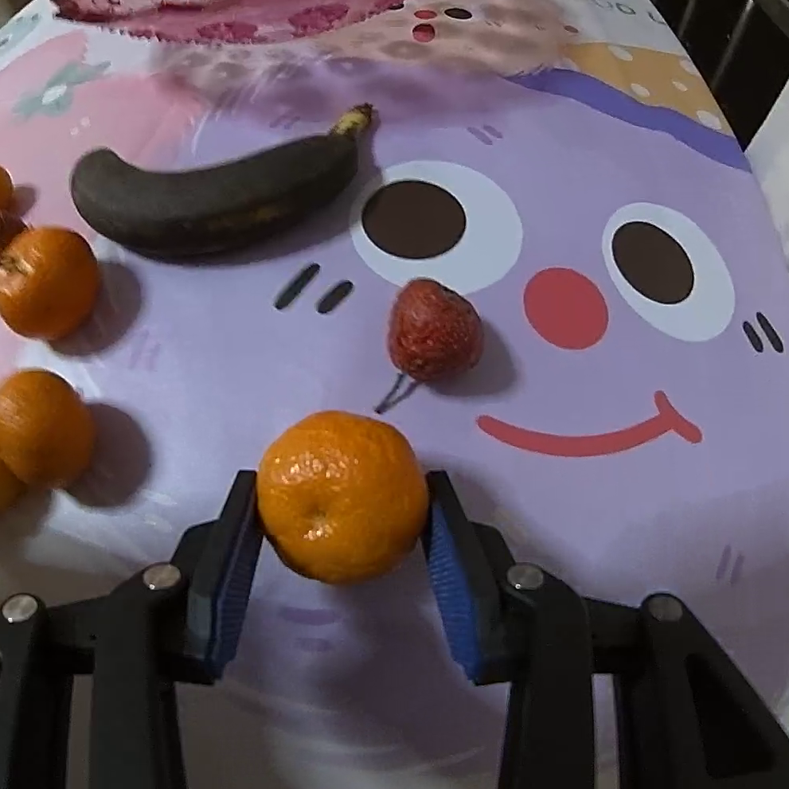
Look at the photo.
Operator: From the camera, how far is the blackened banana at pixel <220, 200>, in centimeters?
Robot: 16.0 cm
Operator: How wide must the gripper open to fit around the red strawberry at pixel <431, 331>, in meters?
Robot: 0.029 m
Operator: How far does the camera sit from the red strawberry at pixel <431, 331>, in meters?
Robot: 0.131 m
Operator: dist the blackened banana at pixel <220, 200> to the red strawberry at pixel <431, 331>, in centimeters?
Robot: 8.7 cm
